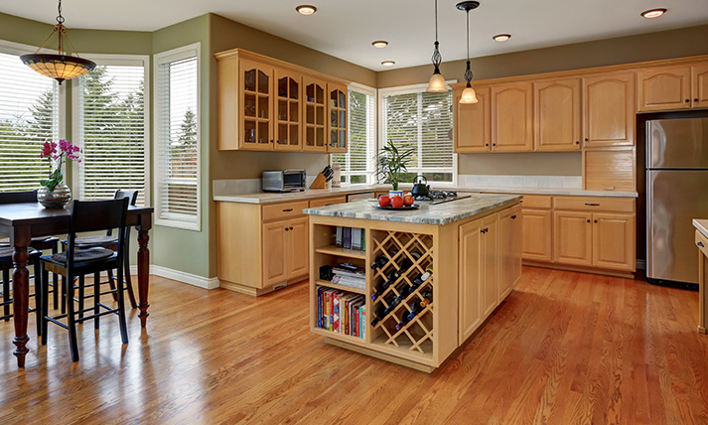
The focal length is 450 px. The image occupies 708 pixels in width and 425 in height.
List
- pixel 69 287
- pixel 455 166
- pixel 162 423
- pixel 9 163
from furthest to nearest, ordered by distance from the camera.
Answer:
pixel 455 166 > pixel 9 163 > pixel 69 287 > pixel 162 423

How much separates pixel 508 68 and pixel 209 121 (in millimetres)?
3779

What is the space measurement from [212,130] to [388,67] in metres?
3.17

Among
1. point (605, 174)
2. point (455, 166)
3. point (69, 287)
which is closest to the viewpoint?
point (69, 287)

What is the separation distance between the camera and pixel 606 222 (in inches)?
191

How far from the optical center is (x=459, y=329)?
2.85m

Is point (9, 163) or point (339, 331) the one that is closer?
point (339, 331)

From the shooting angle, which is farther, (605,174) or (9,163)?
(605,174)

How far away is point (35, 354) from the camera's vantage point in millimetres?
2765

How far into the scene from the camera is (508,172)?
5.86 metres

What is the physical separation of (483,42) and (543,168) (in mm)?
1702

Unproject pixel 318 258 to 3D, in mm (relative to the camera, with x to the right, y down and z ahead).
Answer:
(-242, 302, 3008)

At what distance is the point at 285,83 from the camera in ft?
15.1

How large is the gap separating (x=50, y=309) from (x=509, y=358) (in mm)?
3525

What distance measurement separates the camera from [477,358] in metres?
2.89

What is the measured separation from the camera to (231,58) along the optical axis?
13.4 ft

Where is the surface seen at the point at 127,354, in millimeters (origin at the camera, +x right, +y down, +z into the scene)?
(-1429, 888, 2821)

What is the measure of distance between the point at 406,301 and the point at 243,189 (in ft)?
8.33

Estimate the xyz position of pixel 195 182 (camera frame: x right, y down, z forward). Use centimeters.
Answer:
(-158, -30, 438)

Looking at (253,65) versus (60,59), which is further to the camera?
(253,65)

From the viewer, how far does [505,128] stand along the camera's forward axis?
551cm

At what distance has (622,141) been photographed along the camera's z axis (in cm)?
494

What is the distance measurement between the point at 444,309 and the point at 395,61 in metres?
4.33
